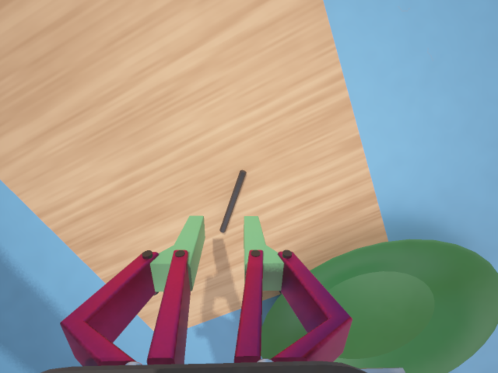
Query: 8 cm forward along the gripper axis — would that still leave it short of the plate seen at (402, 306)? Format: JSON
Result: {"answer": false}
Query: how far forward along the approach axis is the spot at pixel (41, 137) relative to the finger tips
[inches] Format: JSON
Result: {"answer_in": 1.6}
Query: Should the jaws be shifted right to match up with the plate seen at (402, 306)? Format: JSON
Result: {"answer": true}
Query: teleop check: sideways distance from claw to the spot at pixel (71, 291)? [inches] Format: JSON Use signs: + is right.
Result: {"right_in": -6.1}
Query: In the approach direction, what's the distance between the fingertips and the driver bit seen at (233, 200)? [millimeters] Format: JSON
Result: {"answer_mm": 37}
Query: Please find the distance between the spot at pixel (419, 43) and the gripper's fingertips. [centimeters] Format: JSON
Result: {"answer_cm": 17.4}
